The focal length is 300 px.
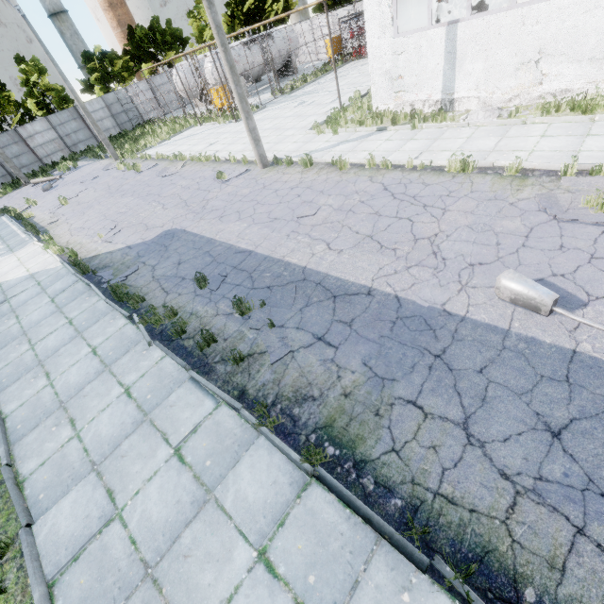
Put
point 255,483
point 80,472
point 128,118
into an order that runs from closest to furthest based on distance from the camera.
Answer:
point 255,483
point 80,472
point 128,118

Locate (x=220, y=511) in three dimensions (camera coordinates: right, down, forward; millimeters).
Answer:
(-1063, 2734, 3932)

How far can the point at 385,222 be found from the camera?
25.4 ft

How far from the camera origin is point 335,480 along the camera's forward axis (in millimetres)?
3730

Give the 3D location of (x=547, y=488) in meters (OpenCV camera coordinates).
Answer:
(2.65, 2.01, 3.26)

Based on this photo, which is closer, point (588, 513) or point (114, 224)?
point (588, 513)

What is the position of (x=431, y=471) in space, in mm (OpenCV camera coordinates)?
(1566, 2044, 3645)

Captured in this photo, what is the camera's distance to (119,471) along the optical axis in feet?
15.5

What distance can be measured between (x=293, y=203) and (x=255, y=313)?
5.02m

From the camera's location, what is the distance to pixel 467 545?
3104mm

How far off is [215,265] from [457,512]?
7.33 meters

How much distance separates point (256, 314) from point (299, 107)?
757 inches

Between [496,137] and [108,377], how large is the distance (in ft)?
41.3

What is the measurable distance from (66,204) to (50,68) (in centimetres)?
9581

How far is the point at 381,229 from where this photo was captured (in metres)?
7.54

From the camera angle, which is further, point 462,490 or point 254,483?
point 254,483

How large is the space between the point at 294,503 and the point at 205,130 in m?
25.7

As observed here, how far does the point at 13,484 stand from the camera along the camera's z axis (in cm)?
491

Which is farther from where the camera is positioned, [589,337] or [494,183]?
[494,183]

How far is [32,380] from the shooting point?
22.6 feet

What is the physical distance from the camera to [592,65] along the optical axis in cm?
916

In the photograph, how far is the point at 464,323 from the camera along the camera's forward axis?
500 centimetres

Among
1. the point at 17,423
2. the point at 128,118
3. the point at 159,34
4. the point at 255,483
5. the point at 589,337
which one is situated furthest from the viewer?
the point at 159,34
